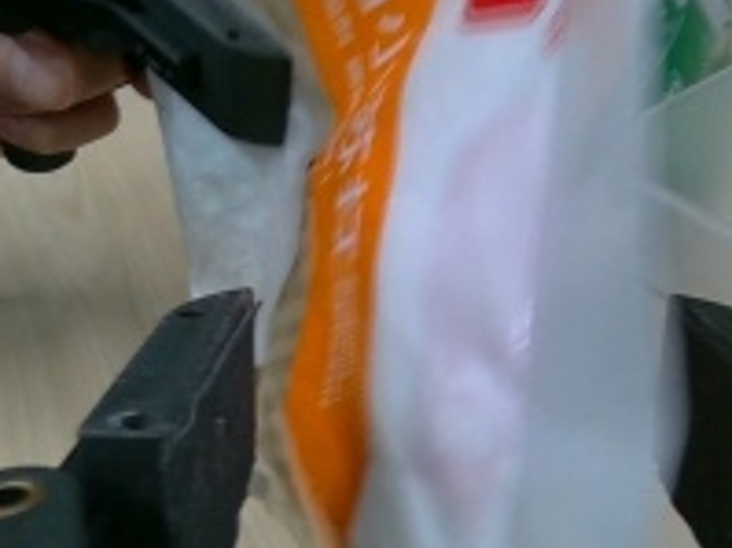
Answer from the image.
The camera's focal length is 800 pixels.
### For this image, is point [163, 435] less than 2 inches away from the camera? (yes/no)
No

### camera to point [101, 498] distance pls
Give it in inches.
Around 2.8 inches

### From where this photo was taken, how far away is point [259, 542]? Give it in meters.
Around 0.221 meters

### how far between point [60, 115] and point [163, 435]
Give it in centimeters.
Around 18.8 centimeters

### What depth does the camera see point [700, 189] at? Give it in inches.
Around 9.4 inches

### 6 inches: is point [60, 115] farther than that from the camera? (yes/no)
Yes

